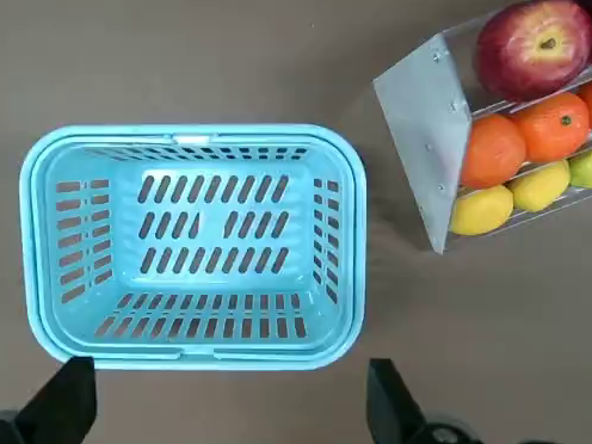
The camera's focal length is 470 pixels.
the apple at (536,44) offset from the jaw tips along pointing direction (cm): 20.7
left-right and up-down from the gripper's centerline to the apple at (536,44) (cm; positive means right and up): 20.9, 15.2
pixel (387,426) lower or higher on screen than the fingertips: lower
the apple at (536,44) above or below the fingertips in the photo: above
